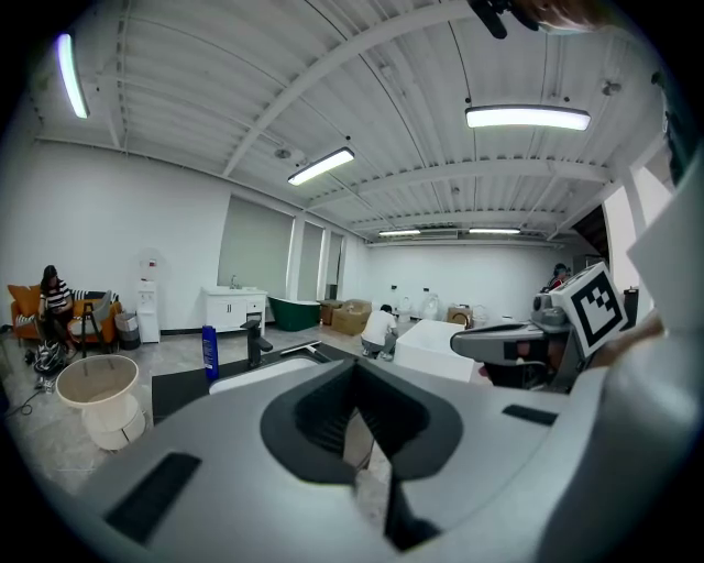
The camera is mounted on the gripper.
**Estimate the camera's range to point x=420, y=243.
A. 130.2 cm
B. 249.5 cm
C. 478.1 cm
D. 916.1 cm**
C

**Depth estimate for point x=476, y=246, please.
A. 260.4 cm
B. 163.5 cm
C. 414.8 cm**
C

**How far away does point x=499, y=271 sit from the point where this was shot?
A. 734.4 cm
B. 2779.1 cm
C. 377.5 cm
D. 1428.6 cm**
C

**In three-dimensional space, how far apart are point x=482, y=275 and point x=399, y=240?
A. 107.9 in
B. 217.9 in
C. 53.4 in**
A

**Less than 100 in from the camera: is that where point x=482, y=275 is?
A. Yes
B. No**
B

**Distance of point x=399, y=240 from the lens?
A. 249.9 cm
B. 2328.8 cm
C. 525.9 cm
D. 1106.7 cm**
C

